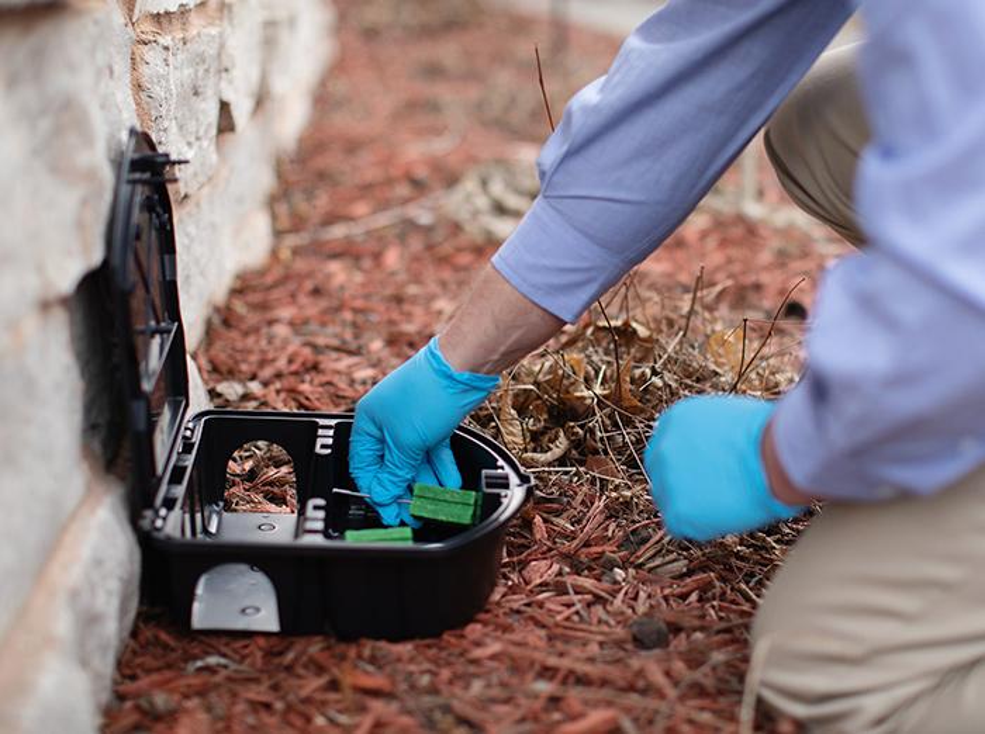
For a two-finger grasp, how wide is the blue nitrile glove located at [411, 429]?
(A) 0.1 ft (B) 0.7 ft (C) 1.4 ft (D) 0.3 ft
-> D
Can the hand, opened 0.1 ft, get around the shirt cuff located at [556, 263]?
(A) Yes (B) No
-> B
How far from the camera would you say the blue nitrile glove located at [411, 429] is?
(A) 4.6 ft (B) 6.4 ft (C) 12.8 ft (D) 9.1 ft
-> A
